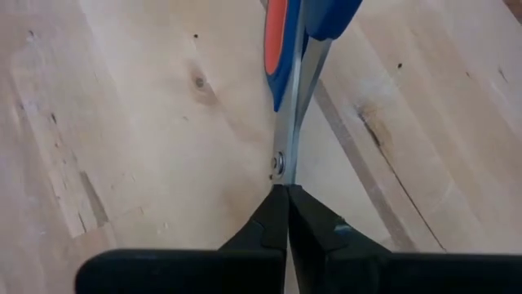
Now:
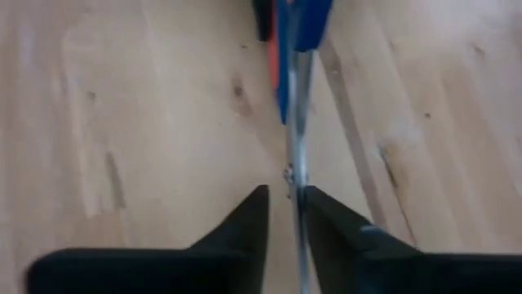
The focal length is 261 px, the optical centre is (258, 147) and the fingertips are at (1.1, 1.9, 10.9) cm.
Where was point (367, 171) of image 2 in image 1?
[347, 135]
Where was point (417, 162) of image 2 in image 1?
[397, 116]
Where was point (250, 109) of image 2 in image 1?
[215, 97]
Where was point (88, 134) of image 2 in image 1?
[56, 156]
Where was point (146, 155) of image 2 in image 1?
[119, 165]
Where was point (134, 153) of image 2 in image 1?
[106, 166]
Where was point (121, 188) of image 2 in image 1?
[100, 203]
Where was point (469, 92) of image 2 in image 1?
[439, 33]
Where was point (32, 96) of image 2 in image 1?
out of view
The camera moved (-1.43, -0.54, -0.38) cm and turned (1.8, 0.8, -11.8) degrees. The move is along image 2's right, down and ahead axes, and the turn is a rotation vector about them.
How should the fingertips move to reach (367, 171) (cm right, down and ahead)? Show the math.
Same point in image 1: (347, 135)
Lens distortion: small
Without the rotation = (347, 135) rotated by (-1.8, -0.8, 11.8) degrees = (343, 161)
Shift in x = 343 - 367 = -24 px
Pixels from centre = 343 - 258 = 85 px
Depth = (focal length · move right - pixels from centre · move ahead) / shift = (261 · (-1.43) - 85 · (-0.38)) / (-24) = (-373.23 - (-32.3)) / (-24) = -340.93 / (-24) = 14.2 cm
Right of the camera = (x - centre x) · depth / focal length = (367 - 258) · 14.2 / 261 = 5.9 cm
Down from the camera = (y - centre y) · depth / focal length = (171 - 147) · 14.2 / 261 = 1.3 cm
Offset = (right, down, depth) - fingertips = (5.9, 1.3, 14.2) - (1.1, 1.9, 10.9) = (4.8, -0.6, 3.3) cm
Between the fingers? no
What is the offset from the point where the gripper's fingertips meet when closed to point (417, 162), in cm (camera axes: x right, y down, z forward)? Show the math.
Same point in image 1: (397, 116)
Lens distortion: small
Without the rotation = (397, 116) rotated by (-1.8, -0.8, 11.8) degrees = (395, 153)
Shift in x = 395 - 417 = -22 px
Pixels from centre = 395 - 258 = 137 px
Depth = (focal length · move right - pixels from centre · move ahead) / shift = (261 · (-1.43) - 137 · (-0.38)) / (-22) = (-373.23 - (-52.06)) / (-22) = -321.17 / (-22) = 14.6 cm
Right of the camera = (x - centre x) · depth / focal length = (417 - 258) · 14.6 / 261 = 8.9 cm
Down from the camera = (y - centre y) · depth / focal length = (162 - 147) · 14.6 / 261 = 0.8 cm
Offset = (right, down, depth) - fingertips = (8.9, 0.8, 14.6) - (1.1, 1.9, 10.9) = (7.8, -1.1, 3.7) cm
Between the fingers? no
